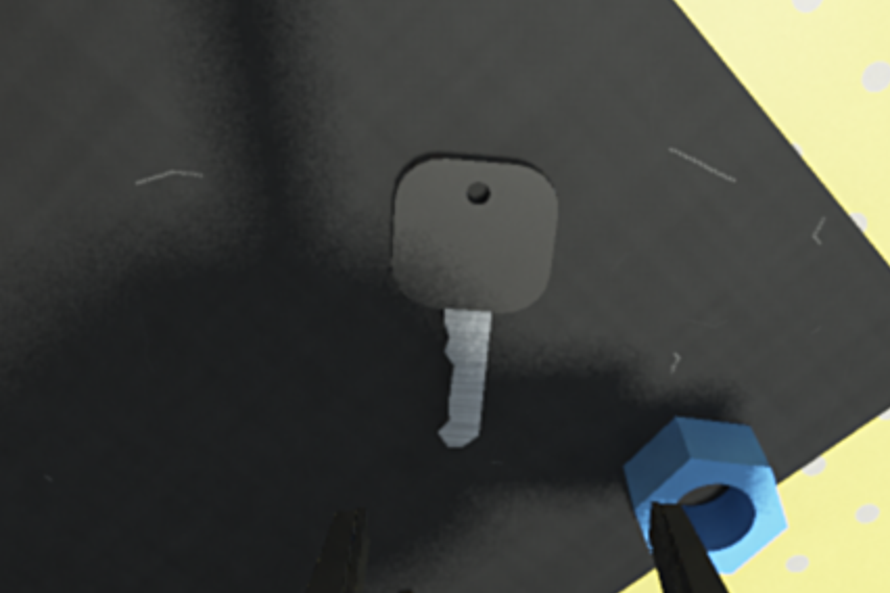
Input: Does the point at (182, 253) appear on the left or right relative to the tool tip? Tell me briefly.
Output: Left for the point at (182, 253).
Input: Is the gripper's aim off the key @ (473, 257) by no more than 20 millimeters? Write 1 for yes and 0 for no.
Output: 0
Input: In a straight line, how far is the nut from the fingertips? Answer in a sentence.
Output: The fingertips are 38 millimeters from the nut.
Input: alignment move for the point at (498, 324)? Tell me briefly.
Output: Approximately 1 millimeter left and 24 millimeters up.
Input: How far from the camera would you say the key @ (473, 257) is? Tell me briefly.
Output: 155 millimeters.
